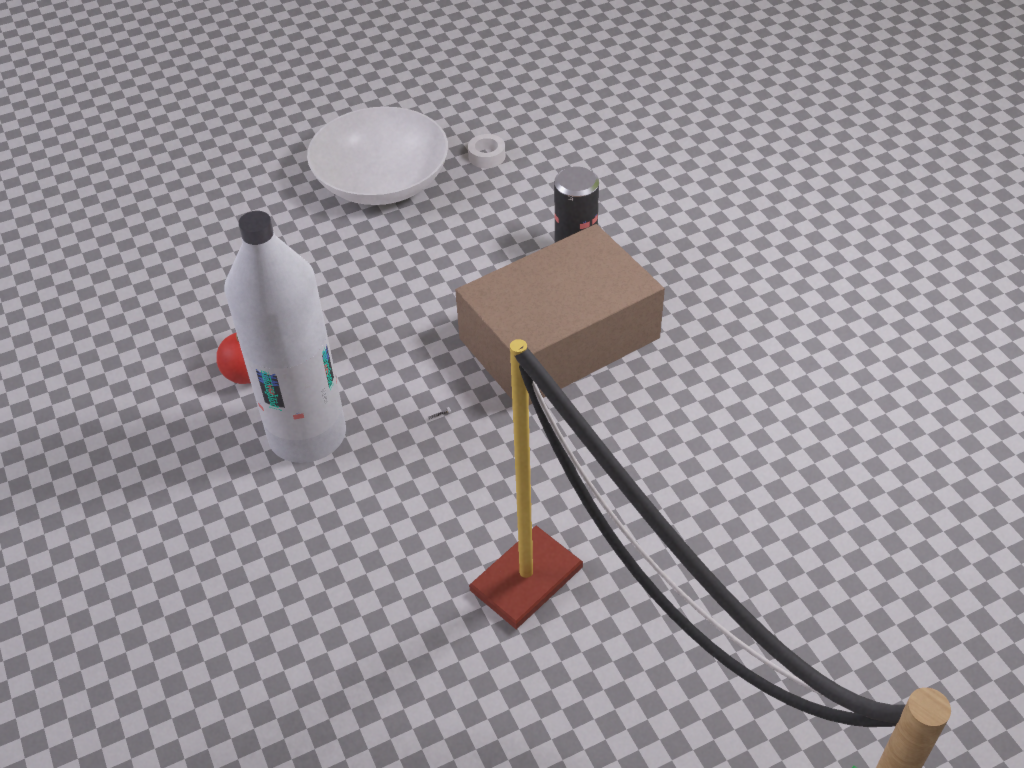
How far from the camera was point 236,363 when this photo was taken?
4.467 ft

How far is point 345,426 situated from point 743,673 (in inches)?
21.76

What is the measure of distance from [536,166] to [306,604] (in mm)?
721

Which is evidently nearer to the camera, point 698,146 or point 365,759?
point 365,759

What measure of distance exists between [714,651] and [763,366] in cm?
47.4

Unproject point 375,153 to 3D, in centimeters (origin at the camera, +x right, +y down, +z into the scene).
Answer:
(-18.8, -31.8, 166.7)

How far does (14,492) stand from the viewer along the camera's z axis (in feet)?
4.292

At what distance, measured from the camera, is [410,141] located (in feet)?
5.452

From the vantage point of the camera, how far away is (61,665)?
1.169m

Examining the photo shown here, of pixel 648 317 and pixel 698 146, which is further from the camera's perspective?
pixel 698 146

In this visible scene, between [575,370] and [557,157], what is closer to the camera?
[575,370]

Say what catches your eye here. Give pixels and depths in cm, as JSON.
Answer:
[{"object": "box", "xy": [562, 309], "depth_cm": 135.0}, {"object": "bowl", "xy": [378, 154], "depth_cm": 166.6}]

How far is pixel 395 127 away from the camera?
1.667 meters

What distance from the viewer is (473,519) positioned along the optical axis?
126.8cm

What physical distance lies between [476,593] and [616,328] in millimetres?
353

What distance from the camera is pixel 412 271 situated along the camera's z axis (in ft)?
4.983

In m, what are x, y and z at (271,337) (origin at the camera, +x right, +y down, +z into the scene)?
(-0.234, -0.045, 1.173)

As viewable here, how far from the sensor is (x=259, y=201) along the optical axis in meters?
1.616
